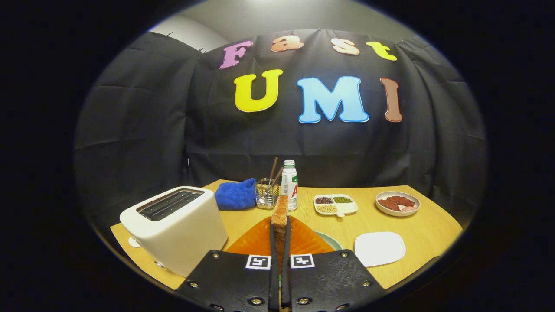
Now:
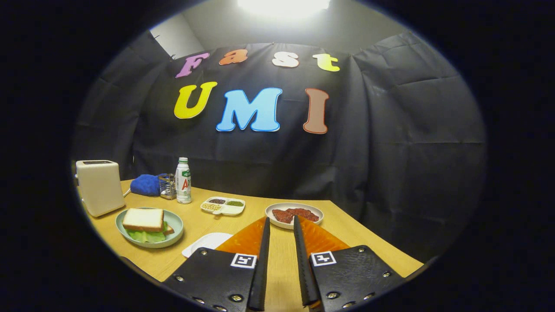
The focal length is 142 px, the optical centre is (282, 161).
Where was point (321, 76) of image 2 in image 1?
[384, 65]
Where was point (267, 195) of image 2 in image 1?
[355, 184]
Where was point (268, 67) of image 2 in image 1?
[331, 54]
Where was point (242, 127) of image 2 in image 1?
[329, 118]
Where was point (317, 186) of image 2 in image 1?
[395, 172]
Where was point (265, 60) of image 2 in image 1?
[324, 47]
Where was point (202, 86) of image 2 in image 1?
[263, 74]
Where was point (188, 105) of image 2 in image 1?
[254, 97]
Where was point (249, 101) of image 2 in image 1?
[330, 90]
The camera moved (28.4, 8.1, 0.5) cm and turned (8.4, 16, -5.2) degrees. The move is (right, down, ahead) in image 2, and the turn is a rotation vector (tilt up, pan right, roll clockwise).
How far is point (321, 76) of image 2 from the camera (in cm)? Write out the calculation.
In image 1: (384, 65)
Lens distortion: too large to triangulate
Depth: about 77.1 cm
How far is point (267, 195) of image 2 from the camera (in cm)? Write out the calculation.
In image 1: (355, 184)
Lens distortion: too large to triangulate
Depth: about 76.2 cm
